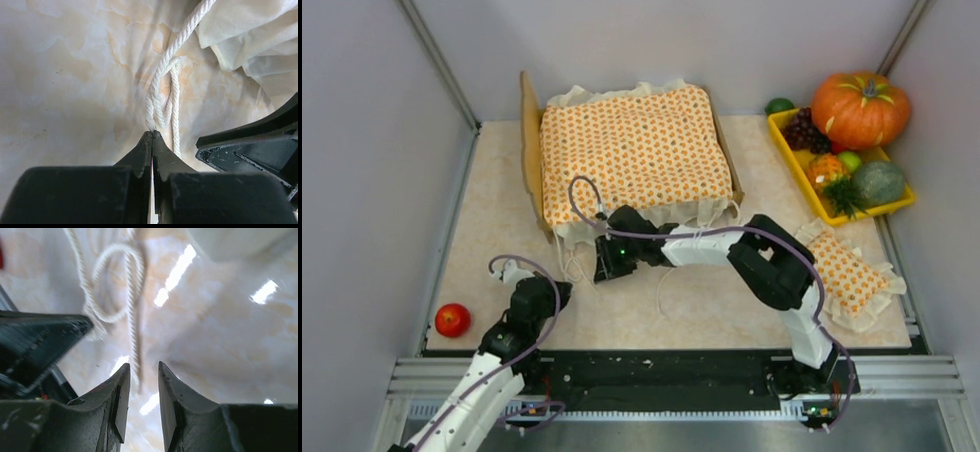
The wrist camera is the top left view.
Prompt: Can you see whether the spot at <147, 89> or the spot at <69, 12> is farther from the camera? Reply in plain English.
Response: The spot at <147, 89> is the farther one.

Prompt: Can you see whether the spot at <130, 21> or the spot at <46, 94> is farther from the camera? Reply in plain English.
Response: The spot at <130, 21> is the farther one.

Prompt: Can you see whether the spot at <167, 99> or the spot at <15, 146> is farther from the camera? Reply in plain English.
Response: The spot at <167, 99> is the farther one.

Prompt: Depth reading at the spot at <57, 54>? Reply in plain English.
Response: The depth is 11.8 cm.

